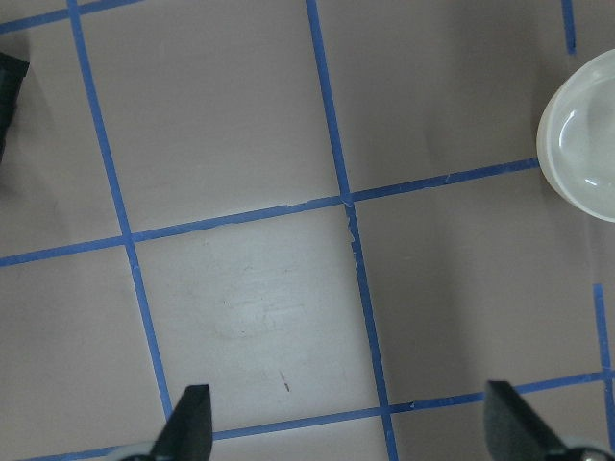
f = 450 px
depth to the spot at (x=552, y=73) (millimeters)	441
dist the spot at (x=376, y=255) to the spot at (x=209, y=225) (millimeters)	181
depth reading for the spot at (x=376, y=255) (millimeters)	473
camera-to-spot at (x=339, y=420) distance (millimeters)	499
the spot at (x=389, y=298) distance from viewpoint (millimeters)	478
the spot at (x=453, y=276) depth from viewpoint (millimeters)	472
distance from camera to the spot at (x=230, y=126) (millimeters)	462
